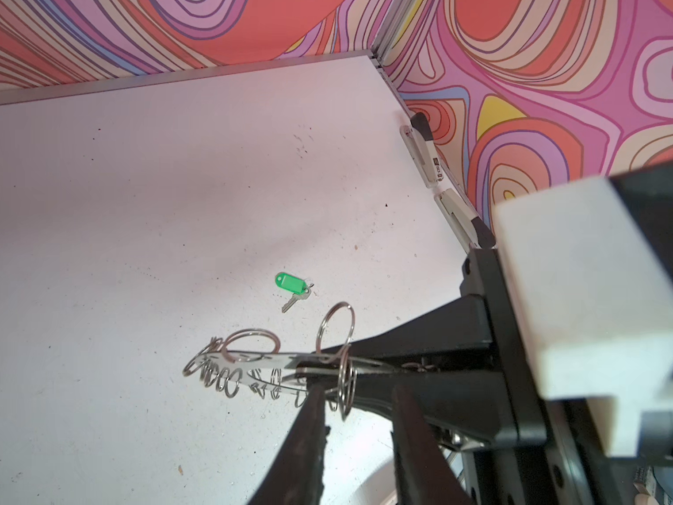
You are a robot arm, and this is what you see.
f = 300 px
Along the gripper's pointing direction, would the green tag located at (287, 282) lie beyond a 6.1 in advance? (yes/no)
Yes.
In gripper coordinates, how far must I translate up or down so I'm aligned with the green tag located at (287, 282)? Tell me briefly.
Move the gripper 0.179 m down.
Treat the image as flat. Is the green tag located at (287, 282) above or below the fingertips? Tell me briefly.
In the image, the green tag located at (287, 282) is above the fingertips.
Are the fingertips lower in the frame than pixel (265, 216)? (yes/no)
Yes.
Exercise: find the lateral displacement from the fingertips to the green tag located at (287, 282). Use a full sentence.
The arm's lateral step to align the jaws with the green tag located at (287, 282) is 0.109 m left.
